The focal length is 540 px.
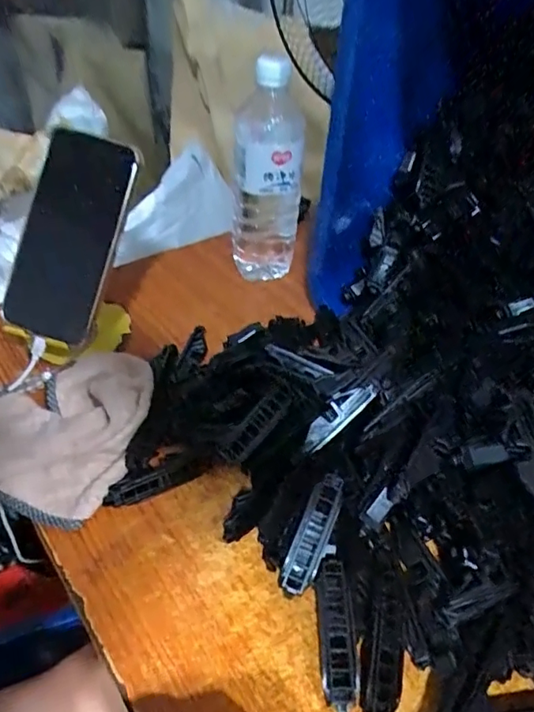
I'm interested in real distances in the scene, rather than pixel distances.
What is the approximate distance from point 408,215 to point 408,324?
0.413 feet

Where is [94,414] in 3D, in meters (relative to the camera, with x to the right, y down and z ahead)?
(-0.128, 0.043, 0.401)

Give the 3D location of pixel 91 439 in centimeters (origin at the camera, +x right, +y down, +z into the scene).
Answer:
(-12.5, 5.9, 38.5)

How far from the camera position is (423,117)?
1.627ft

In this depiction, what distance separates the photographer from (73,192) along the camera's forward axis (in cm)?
47.4

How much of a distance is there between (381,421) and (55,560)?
230 mm

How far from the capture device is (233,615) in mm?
325

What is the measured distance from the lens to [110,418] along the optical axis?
0.40m

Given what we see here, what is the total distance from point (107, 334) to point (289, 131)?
0.877 feet

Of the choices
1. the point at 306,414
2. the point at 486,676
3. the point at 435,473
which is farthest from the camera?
the point at 306,414

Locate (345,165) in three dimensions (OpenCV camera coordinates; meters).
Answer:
(0.067, -0.162, 0.462)

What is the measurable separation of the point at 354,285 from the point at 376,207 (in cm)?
7.7

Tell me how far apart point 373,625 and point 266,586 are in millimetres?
69

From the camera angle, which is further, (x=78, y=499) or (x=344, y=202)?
(x=344, y=202)

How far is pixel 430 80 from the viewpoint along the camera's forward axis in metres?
0.48

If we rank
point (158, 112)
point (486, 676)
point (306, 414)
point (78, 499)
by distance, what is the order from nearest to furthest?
point (486, 676)
point (78, 499)
point (306, 414)
point (158, 112)

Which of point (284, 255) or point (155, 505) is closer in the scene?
point (155, 505)

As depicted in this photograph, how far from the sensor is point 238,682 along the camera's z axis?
0.30m

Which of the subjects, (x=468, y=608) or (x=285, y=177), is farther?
(x=285, y=177)

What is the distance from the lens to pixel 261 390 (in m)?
0.43

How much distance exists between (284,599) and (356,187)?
345mm

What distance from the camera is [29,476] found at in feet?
1.23

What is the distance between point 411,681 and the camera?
30.5 centimetres
